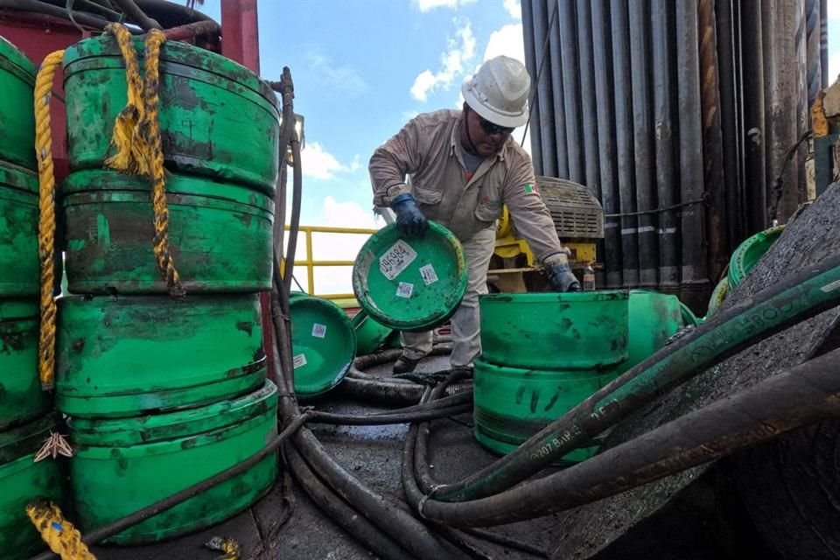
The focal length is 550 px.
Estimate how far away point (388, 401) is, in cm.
216.7
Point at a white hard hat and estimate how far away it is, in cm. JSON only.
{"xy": [500, 92], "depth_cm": 218.1}
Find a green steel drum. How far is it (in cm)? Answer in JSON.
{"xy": [190, 110], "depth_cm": 125.2}
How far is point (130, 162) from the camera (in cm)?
119.6
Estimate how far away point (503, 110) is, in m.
2.221
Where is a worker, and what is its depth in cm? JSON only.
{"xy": [468, 192], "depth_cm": 247.9}
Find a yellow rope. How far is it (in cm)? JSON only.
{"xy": [45, 216], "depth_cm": 120.9}
